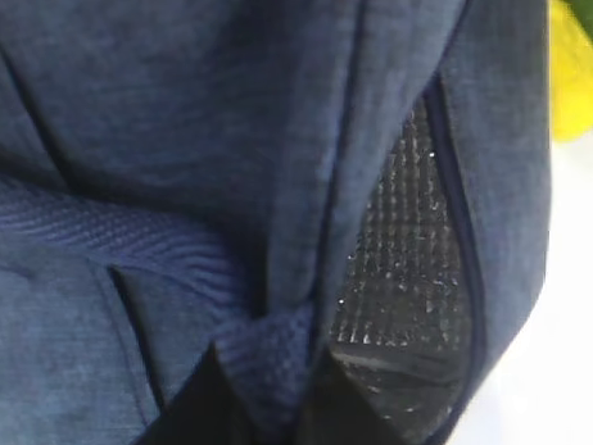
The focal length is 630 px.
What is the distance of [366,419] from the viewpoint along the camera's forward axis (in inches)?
3.25

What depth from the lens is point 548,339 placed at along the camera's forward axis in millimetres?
353

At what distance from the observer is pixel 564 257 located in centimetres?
34.9

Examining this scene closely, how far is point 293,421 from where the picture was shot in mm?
82

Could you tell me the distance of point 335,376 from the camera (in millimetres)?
93

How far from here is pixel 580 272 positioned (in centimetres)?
35.2

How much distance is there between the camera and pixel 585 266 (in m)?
0.352
